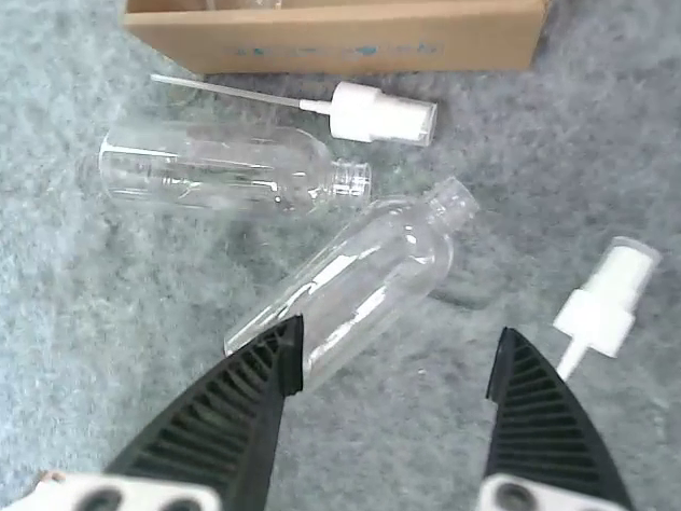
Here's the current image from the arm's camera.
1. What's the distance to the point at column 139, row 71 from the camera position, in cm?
Approx. 24.8 cm
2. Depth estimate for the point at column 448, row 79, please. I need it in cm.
Approx. 20.1 cm
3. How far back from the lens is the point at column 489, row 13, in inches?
Approx. 5.9 in
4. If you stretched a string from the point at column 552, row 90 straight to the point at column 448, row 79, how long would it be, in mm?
Approx. 41 mm
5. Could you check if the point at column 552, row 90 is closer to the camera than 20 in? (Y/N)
Y
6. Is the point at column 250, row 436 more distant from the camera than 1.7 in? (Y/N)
Y
